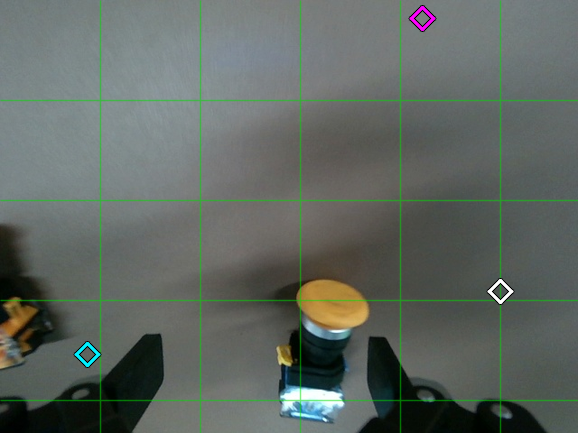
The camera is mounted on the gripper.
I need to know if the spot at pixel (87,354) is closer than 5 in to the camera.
nope
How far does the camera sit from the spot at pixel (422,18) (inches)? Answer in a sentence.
The photo places the spot at pixel (422,18) at a depth of 6.5 in.
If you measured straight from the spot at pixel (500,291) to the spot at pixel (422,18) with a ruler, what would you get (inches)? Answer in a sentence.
Measured in 3D, the distance from the spot at pixel (500,291) to the spot at pixel (422,18) is 6.2 in.
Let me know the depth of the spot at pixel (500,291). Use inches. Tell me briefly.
The depth of the spot at pixel (500,291) is 8.2 in.
